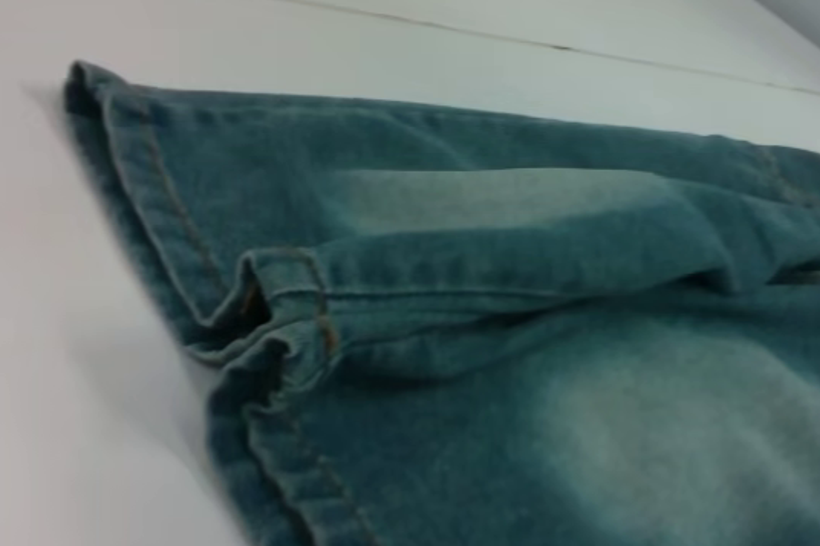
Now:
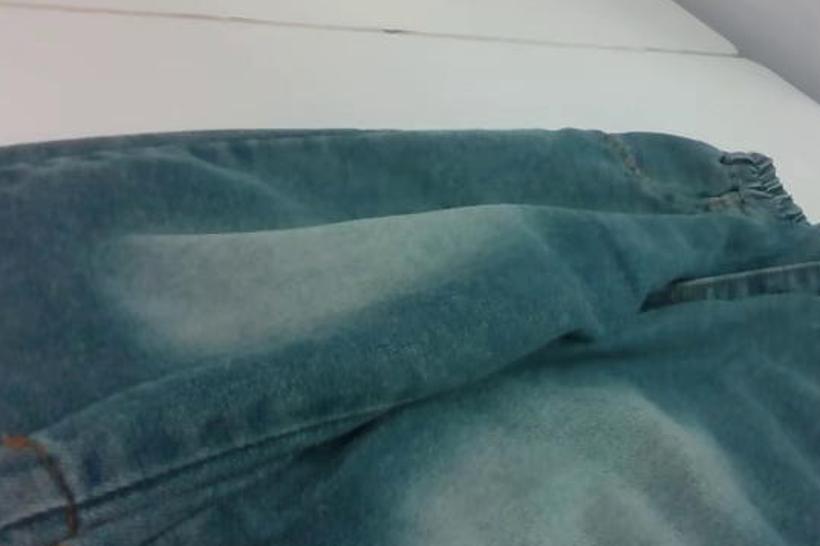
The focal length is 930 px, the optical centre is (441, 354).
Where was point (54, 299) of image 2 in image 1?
[286, 199]
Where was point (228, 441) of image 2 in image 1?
[432, 284]
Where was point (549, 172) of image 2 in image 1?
[698, 170]
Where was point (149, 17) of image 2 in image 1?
[360, 16]
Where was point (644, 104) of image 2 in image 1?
[792, 138]
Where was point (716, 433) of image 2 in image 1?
out of view
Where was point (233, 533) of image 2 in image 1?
[424, 361]
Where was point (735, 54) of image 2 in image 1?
out of view
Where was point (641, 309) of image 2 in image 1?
[775, 280]
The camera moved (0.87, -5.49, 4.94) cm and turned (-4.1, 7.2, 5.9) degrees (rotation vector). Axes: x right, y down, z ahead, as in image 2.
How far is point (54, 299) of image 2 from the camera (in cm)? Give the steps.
In image 1: (286, 199)
Lens distortion: small
Without the rotation = (286, 199) rotated by (4.1, -7.2, -5.9) degrees = (140, 148)
Shift in y = 148 - 299 = -151 px
Pixels from centre = 148 - 354 = -206 px
Depth = (focal length * move down - pixels from centre * move ahead) / shift = (930 * (-5.49) - (-206) * 4.94) / (-151) = (-5105.7 - (-1017.64)) / (-151) = -4088.06 / (-151) = 27.1 cm
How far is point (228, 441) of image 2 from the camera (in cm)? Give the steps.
In image 1: (432, 284)
Lens distortion: small
Without the rotation = (432, 284) rotated by (4.1, -7.2, -5.9) degrees = (303, 223)
Shift in y = 223 - 441 = -218 px
Pixels from centre = 223 - 354 = -131 px
Depth = (focal length * move down - pixels from centre * move ahead) / shift = (930 * (-5.49) - (-131) * 4.94) / (-218) = (-5105.7 - (-647.14)) / (-218) = -4458.56 / (-218) = 20.5 cm
